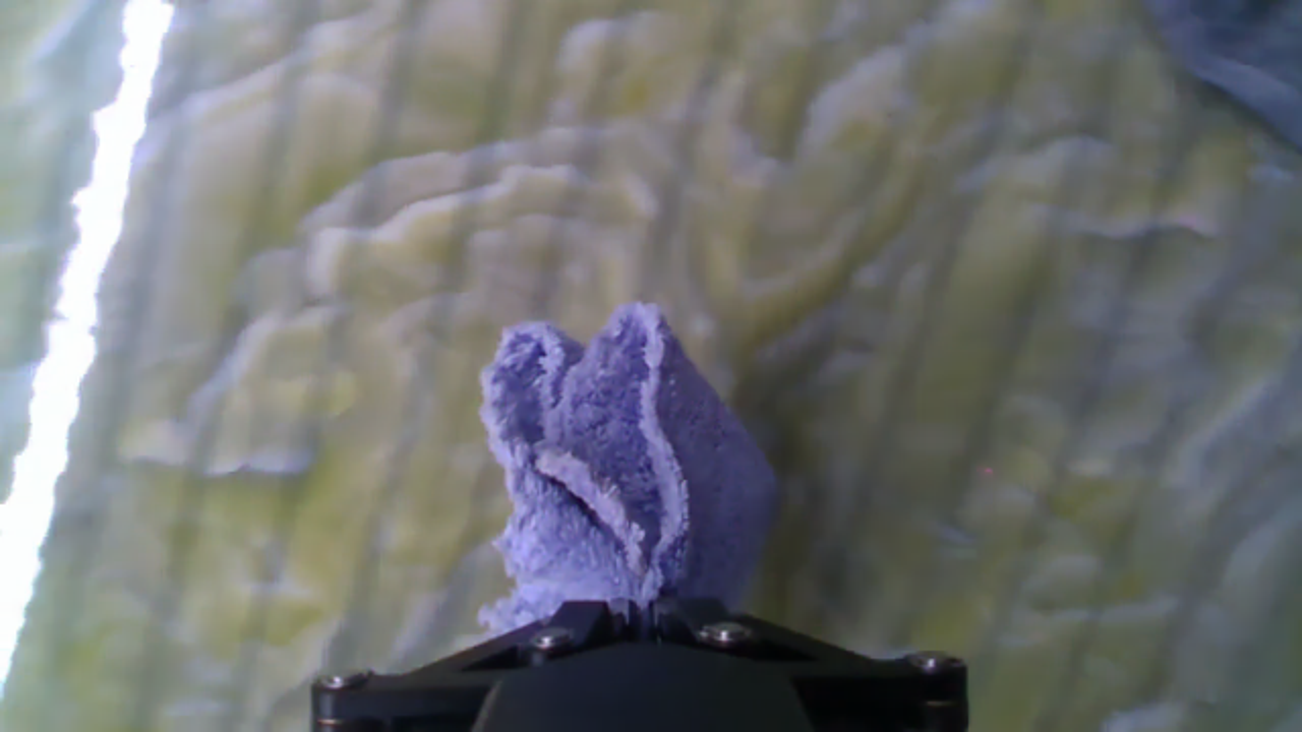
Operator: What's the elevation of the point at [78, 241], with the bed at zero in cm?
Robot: 0.0 cm
